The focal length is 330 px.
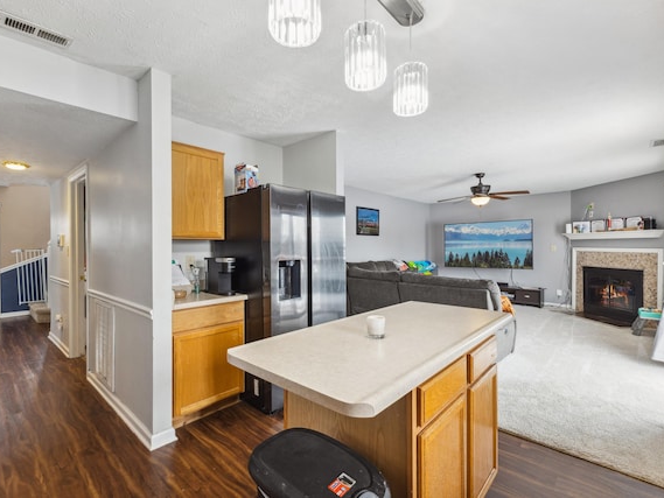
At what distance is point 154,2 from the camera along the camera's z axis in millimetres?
1555

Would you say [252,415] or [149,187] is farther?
[252,415]

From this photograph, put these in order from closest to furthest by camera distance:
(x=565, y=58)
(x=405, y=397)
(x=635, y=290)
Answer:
(x=405, y=397) < (x=565, y=58) < (x=635, y=290)

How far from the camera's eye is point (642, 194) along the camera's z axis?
5583mm

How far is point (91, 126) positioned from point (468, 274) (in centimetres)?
779

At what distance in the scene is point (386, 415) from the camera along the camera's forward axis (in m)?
1.14

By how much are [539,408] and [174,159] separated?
11.4 feet

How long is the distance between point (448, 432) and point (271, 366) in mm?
736

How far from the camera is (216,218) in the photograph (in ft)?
9.42

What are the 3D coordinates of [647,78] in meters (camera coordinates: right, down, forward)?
(2.16, -1.17, 2.36)

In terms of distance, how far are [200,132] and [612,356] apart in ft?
16.5

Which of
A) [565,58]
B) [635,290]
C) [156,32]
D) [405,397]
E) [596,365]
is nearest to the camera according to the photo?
[405,397]

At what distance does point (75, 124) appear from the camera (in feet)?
7.64

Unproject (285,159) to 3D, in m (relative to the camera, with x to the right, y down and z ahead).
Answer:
(-0.54, -1.03, 3.80)

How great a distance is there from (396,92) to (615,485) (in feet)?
7.87

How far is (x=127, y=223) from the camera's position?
2.42m

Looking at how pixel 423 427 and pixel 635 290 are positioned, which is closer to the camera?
pixel 423 427

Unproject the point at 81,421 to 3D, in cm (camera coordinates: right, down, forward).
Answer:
(-186, 128, 239)

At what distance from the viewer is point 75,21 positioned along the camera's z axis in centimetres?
167

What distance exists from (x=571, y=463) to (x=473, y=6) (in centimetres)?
260

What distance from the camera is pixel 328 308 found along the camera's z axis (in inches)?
119

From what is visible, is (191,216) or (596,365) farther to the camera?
(596,365)

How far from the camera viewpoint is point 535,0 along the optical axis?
161 cm
